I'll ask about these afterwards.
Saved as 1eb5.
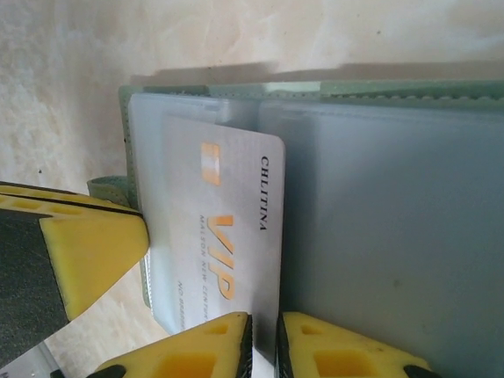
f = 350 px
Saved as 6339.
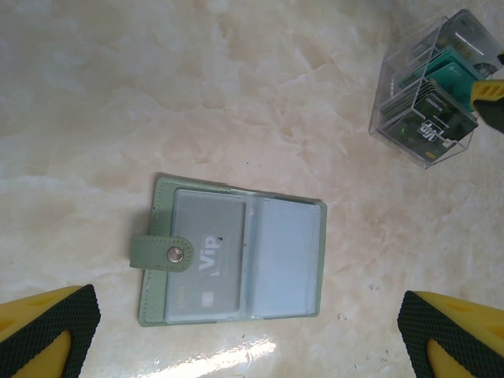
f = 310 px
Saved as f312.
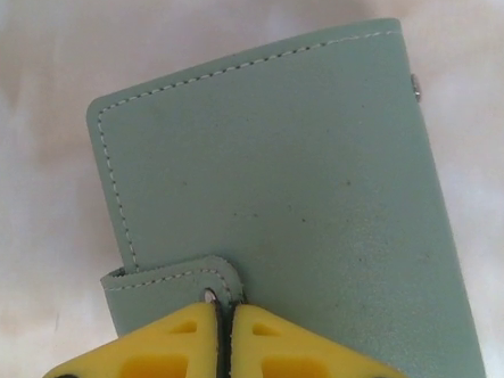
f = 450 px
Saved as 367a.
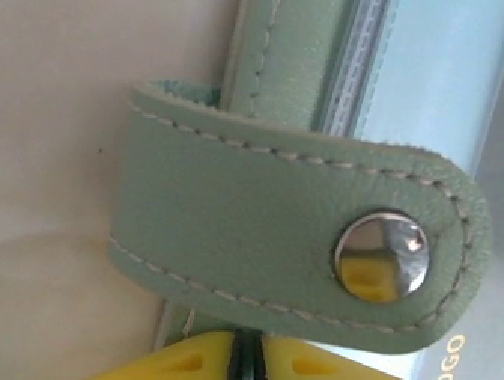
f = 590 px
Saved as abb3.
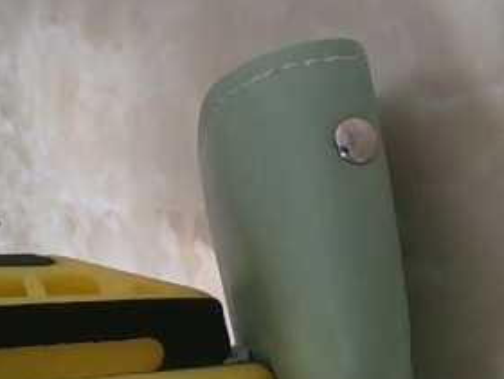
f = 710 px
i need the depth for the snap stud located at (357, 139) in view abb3 102 mm
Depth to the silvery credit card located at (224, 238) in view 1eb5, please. 100 mm
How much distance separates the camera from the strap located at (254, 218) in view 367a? 62 mm
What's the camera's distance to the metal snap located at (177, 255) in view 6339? 202 mm
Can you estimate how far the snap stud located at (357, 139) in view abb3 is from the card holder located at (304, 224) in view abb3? 14 mm
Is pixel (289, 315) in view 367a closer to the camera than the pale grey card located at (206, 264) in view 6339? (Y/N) Y
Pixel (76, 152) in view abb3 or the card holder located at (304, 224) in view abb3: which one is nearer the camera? the card holder located at (304, 224) in view abb3
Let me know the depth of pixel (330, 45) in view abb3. 104 mm
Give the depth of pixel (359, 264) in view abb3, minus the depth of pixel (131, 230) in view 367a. 35 mm
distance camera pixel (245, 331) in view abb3 122 mm
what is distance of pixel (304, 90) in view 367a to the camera 79 mm
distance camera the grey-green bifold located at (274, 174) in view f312 95 mm
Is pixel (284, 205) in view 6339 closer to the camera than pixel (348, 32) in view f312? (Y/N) N
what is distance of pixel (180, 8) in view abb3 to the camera 189 mm
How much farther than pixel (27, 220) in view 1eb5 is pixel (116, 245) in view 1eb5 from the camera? 22 mm
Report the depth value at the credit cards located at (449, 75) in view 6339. 310 mm
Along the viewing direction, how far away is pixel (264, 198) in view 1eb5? 84 mm
